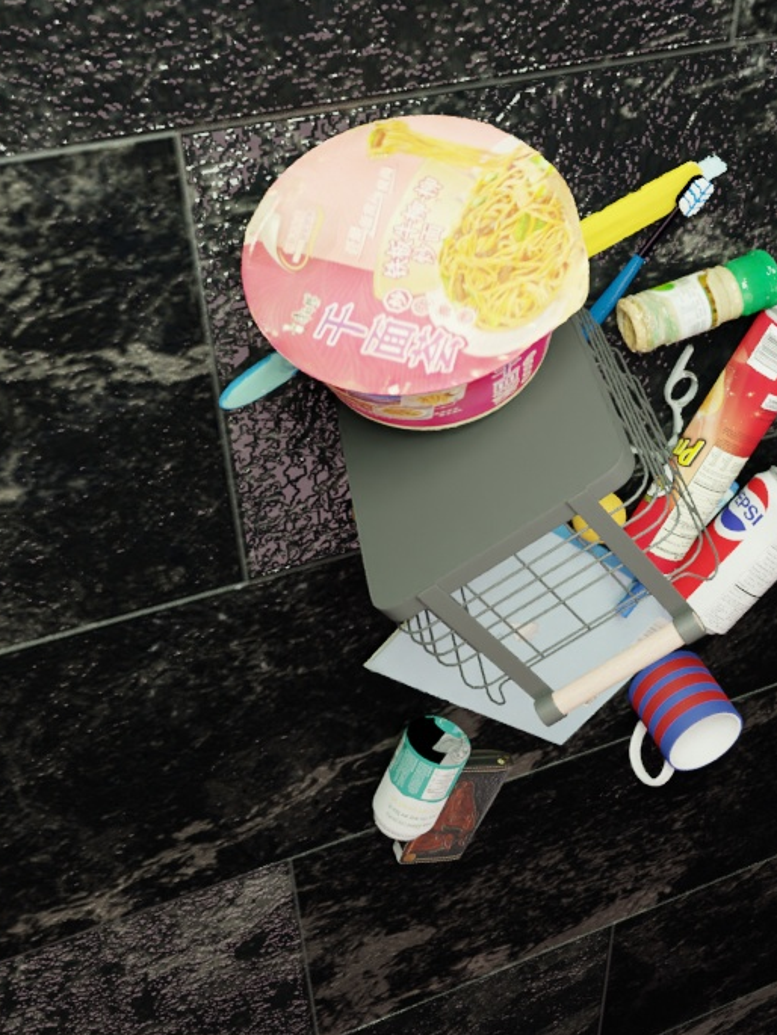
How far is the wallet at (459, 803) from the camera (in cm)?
121.0
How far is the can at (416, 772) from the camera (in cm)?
113.1
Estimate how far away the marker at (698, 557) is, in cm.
111.4
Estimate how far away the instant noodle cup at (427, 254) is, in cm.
75.6
